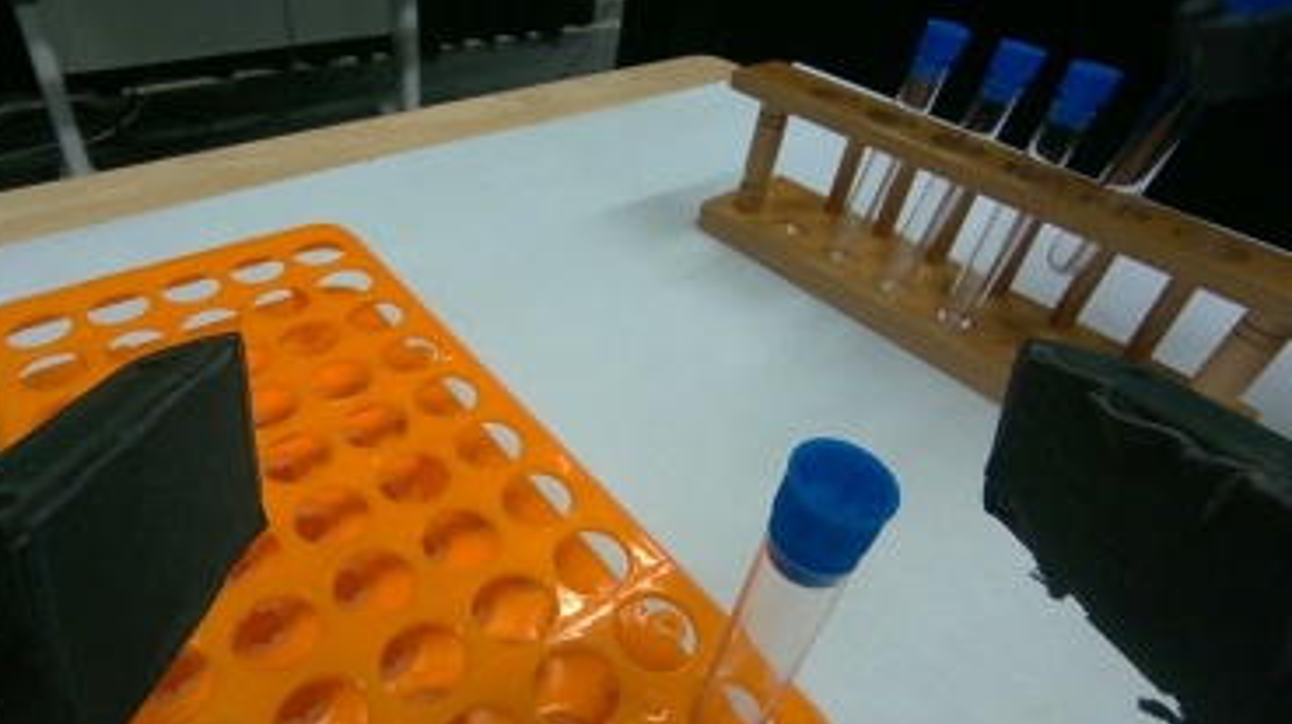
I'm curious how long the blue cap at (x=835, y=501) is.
Around 23 millimetres

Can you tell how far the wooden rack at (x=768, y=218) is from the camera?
Around 393 millimetres

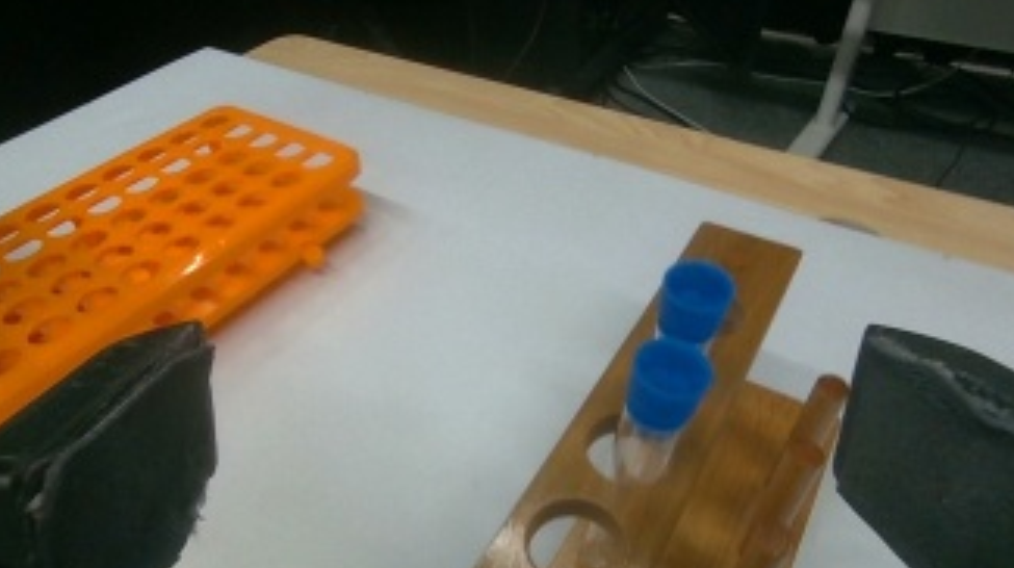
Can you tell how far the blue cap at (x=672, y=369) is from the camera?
Around 147 millimetres

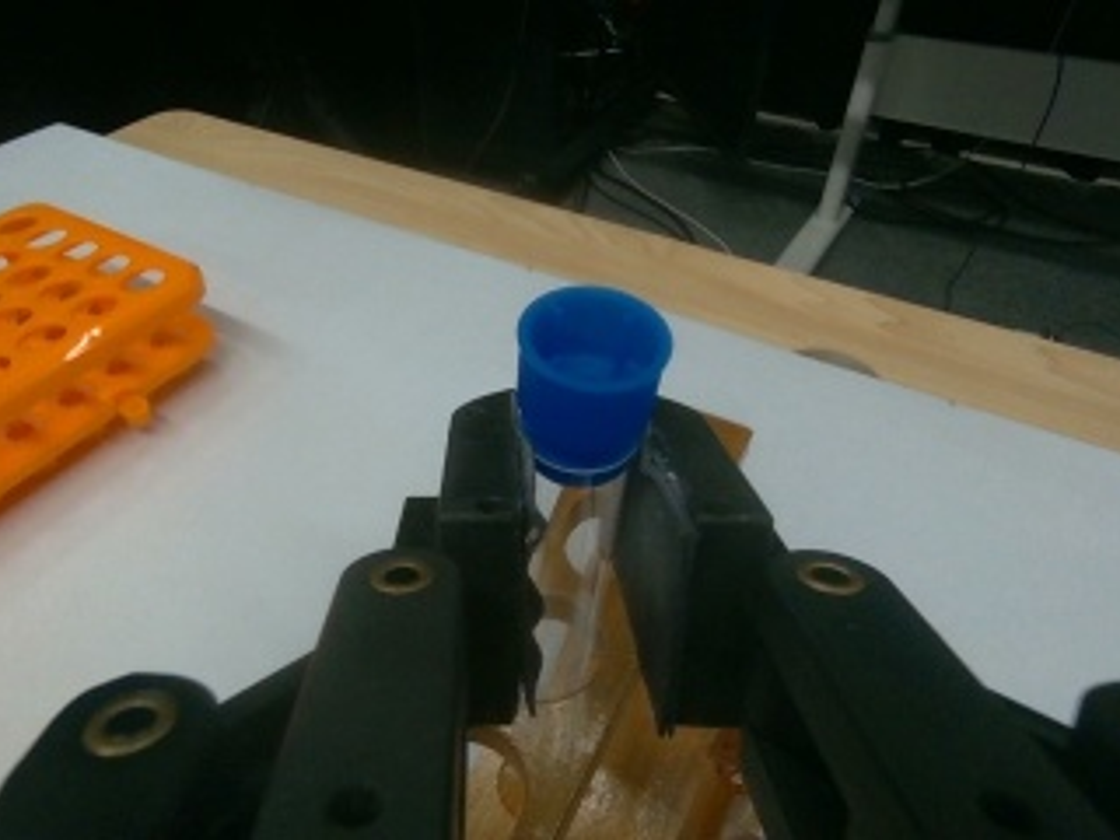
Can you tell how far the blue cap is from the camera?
Around 73 millimetres

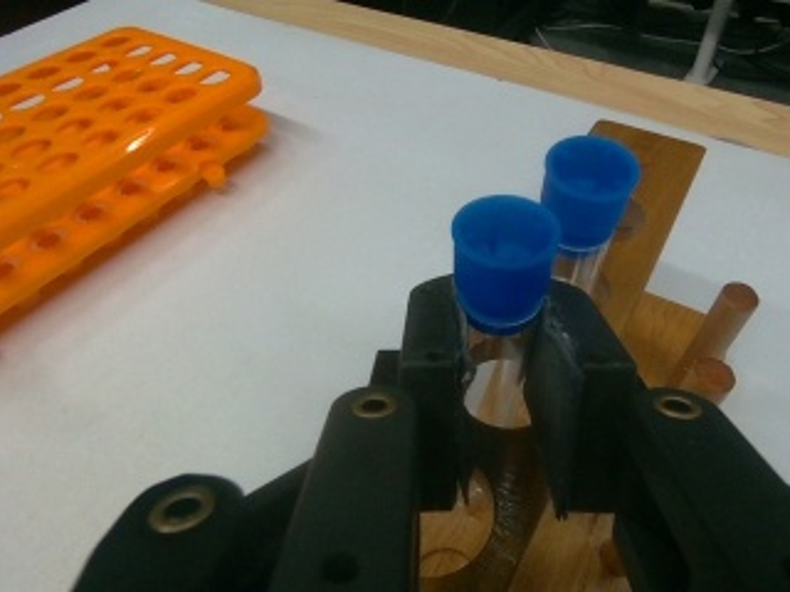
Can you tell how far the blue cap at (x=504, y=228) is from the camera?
Around 72 millimetres

